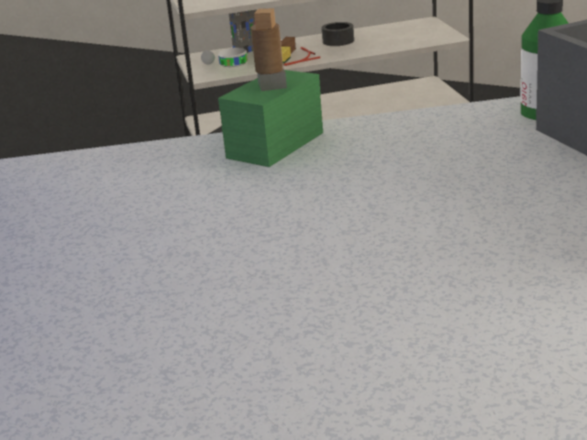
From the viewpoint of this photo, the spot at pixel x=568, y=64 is 1101mm away.
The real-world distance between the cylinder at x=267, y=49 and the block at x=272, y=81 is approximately 37mm.
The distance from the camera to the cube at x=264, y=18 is 1134mm.
